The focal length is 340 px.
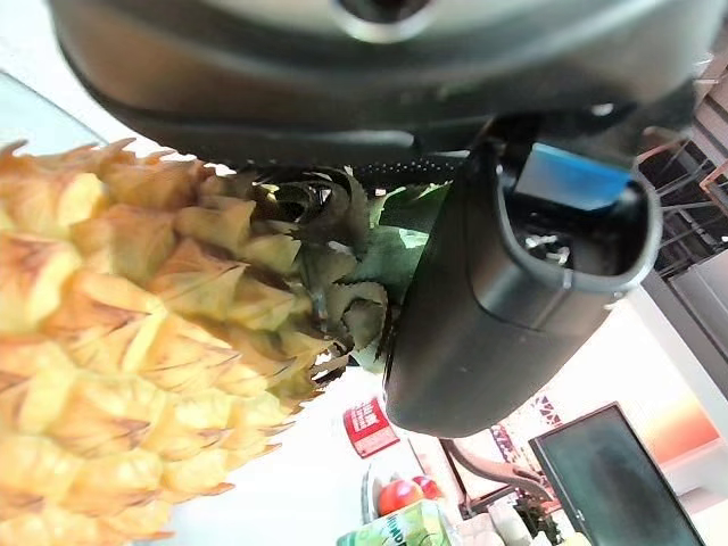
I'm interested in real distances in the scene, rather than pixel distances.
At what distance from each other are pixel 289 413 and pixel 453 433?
0.042 metres

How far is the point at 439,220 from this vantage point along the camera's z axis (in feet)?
0.215

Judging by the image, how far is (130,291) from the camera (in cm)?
7.1

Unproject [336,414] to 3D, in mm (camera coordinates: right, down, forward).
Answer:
(-52, 157, 427)

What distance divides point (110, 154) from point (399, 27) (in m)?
0.080

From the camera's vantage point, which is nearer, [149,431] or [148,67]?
[148,67]

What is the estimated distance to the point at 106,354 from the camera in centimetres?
6.9

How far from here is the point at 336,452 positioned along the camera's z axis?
0.403m

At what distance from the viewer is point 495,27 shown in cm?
4.0

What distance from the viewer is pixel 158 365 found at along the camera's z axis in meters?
0.074

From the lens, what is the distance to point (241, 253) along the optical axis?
8.0 cm

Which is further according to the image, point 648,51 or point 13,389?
point 13,389

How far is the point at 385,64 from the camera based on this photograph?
4.4 cm

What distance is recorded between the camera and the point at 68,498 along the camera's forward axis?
7.0 cm

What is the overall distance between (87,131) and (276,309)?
12.49 inches

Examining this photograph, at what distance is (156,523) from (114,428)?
32 millimetres

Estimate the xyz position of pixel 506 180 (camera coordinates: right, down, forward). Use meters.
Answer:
(0.020, -0.017, 0.054)

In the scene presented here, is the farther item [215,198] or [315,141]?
[215,198]

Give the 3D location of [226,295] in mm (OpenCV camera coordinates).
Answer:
(-34, 1, 77)

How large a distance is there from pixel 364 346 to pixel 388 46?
6.1 cm
